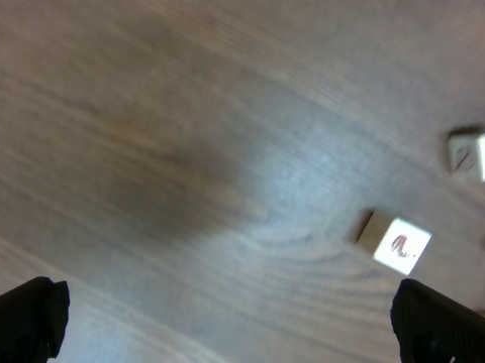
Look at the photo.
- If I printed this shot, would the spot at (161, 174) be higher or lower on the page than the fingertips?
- Higher.
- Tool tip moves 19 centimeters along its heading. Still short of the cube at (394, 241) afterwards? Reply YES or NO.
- NO.
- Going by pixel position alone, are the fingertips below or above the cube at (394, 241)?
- Below.
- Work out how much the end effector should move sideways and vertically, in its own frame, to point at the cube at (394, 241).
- 12.3 centimeters right; 6.5 centimeters down.
